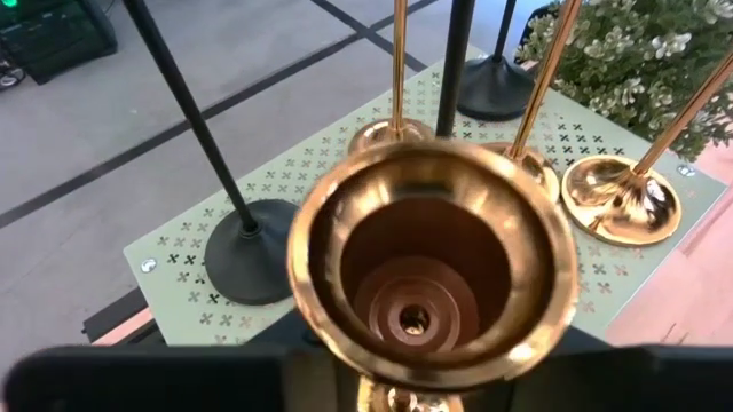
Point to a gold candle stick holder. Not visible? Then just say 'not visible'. <430, 275>
